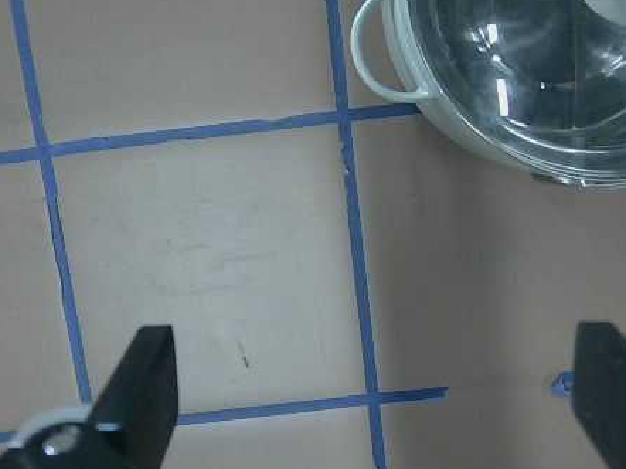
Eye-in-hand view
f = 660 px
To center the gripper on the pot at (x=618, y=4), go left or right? Right.
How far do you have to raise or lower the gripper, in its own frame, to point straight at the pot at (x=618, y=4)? 8.9 centimeters up.
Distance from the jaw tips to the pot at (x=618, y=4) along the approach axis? 20.4 centimeters.
